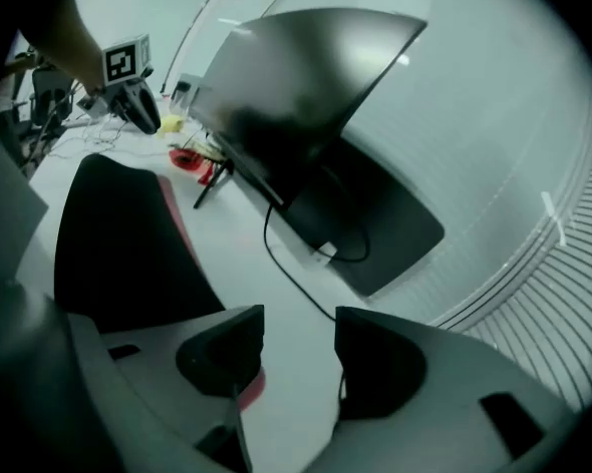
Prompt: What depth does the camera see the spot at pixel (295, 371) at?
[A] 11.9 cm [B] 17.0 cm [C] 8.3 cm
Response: B

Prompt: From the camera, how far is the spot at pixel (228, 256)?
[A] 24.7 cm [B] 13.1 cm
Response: A

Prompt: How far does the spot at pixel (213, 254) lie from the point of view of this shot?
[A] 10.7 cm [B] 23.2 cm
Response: B

